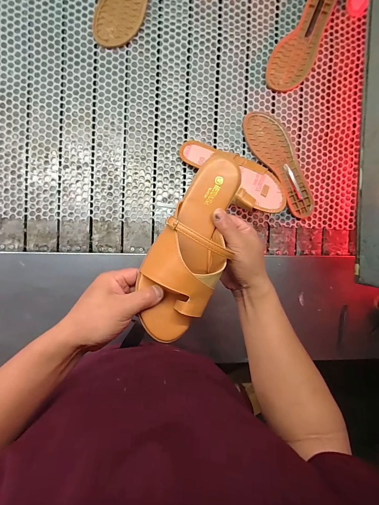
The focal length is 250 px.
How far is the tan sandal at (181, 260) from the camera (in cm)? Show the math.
Edge pixels: (235, 162), (148, 335)
Physical size: about 24.0 cm
Size in pixels = sqrt((235 - 148)^2 + (335 - 162)^2) = 194 px
Depth = focal length * physical size / size in pixels = 250 * 24.0 / 194 = 30.9 cm
